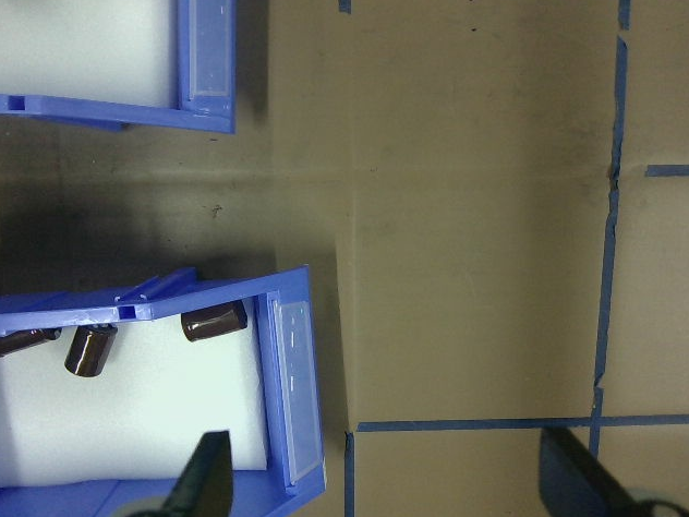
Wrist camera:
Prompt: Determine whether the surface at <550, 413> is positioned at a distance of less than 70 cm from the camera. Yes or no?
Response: yes

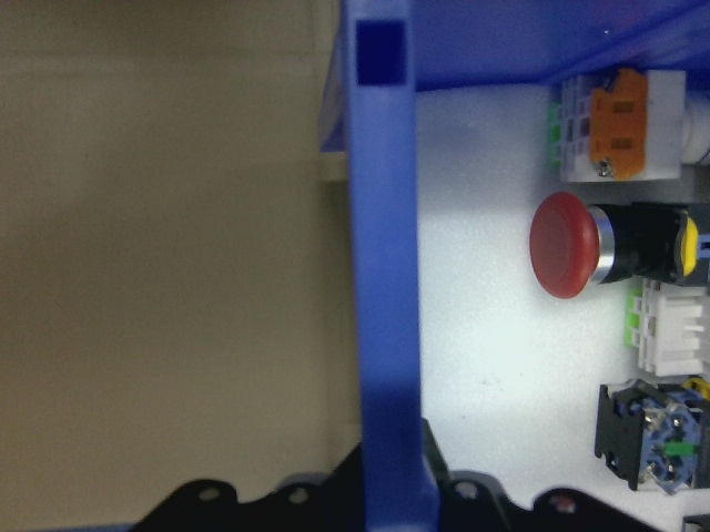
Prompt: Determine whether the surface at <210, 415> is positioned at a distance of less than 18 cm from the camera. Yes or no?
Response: no

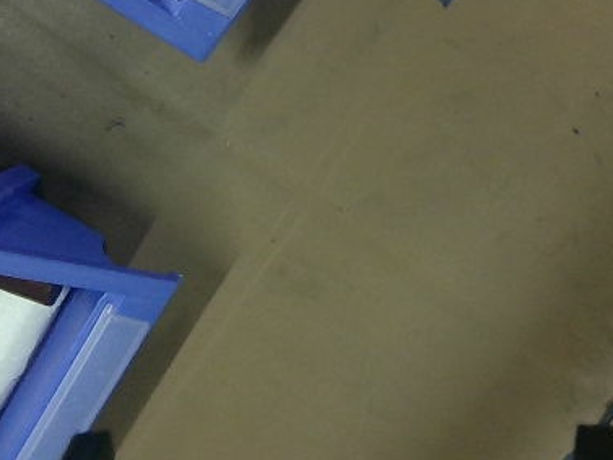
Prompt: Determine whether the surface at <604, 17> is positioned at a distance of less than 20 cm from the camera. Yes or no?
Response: no

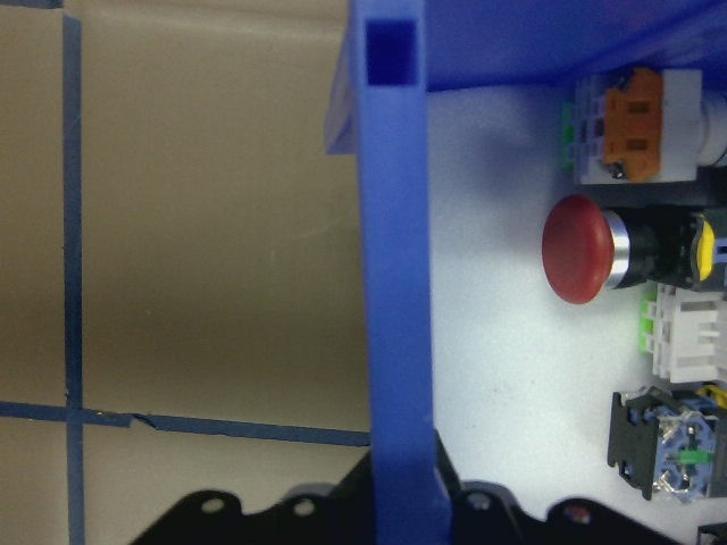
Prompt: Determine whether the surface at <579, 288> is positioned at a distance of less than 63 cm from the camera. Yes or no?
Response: yes

